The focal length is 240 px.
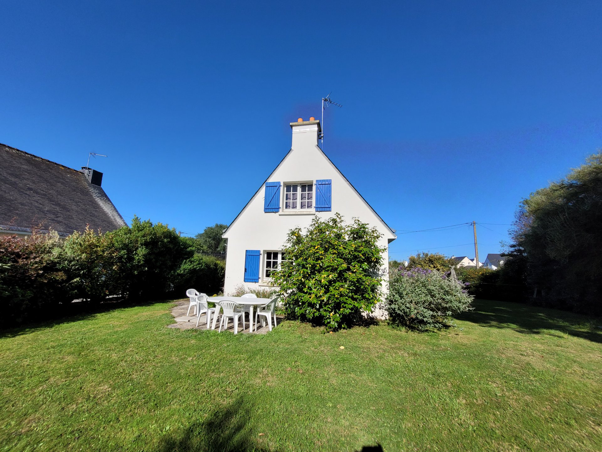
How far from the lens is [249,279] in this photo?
9.05 m

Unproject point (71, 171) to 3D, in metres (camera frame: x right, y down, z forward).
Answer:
(-15.98, -3.76, 16.83)

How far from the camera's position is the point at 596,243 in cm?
1048

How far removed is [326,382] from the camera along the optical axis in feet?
12.3

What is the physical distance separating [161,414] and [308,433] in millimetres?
1752

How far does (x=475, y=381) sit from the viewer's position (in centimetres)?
394

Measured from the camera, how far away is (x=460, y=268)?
19.1 m

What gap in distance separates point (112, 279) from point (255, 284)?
16.8 feet

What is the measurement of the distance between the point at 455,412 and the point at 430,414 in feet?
1.21

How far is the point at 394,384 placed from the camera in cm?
374

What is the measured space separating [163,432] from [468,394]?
4.02 meters

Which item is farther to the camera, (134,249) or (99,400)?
(134,249)

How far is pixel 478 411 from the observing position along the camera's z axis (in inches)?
123

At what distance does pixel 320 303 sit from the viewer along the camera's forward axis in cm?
668

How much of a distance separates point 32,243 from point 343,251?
28.3 ft

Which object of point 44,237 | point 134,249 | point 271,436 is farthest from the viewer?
point 134,249

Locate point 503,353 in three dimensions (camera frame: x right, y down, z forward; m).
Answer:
(4.48, 2.81, 5.35)

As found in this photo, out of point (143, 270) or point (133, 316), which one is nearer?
point (133, 316)

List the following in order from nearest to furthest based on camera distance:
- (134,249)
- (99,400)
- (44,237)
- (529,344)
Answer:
(99,400), (529,344), (44,237), (134,249)

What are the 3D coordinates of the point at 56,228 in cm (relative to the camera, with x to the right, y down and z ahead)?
(-1152, 10, 1138)

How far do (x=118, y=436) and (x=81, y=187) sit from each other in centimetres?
1950

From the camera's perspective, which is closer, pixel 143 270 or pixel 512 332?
pixel 512 332

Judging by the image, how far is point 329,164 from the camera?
9188mm
